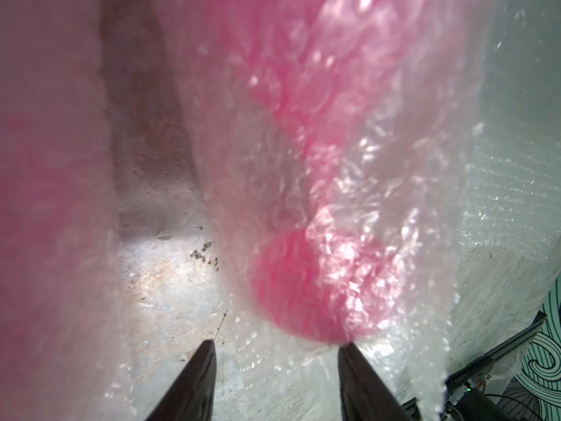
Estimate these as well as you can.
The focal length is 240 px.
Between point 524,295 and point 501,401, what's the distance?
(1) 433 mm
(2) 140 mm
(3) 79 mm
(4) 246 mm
1
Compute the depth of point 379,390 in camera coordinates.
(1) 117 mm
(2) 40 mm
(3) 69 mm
3
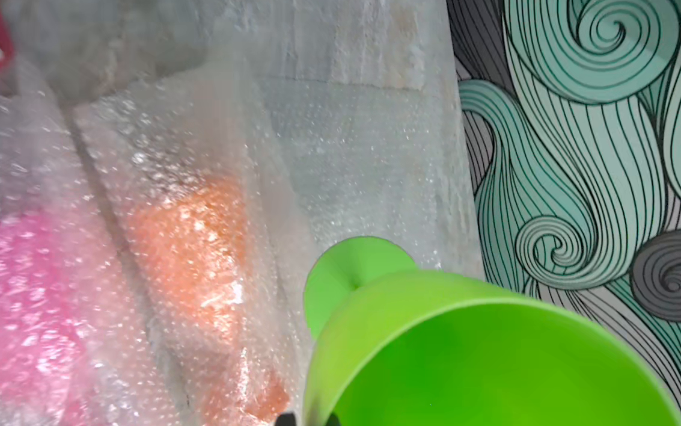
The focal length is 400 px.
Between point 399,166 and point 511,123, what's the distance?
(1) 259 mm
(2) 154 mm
1
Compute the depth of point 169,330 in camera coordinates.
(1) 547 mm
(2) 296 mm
2
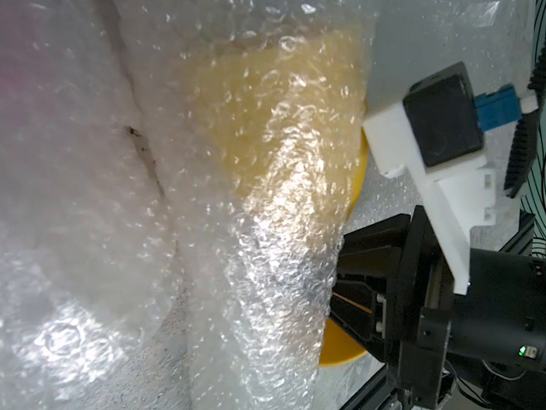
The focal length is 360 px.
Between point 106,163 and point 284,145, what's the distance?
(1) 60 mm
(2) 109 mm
1
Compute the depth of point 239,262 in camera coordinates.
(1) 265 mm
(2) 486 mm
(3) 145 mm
3
